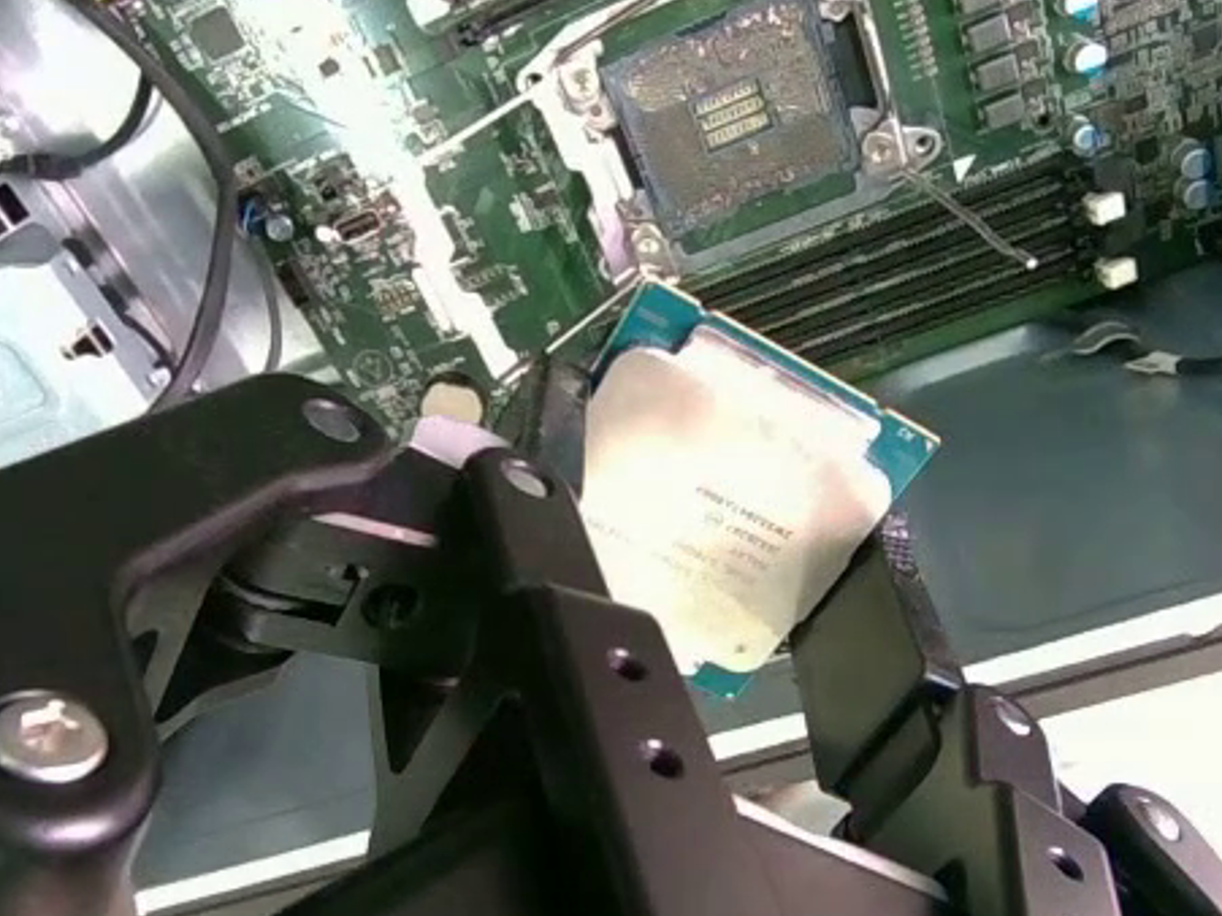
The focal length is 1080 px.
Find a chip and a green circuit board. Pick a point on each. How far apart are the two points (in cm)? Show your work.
Chip: at (727, 107), depth ≈ 29.2 cm
Green circuit board: at (751, 50), depth ≈ 28.4 cm
Gap in the image plane ≈ 1.3 cm
Depth gap = 29.2 - 28.4 = 0.8 cm
Distance = √(gap in the image plane² + depth gap²) = √(1.3² + 0.8²) = 1.5 cm
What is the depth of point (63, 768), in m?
0.061
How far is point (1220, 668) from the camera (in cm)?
20.9
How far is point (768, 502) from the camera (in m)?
0.144
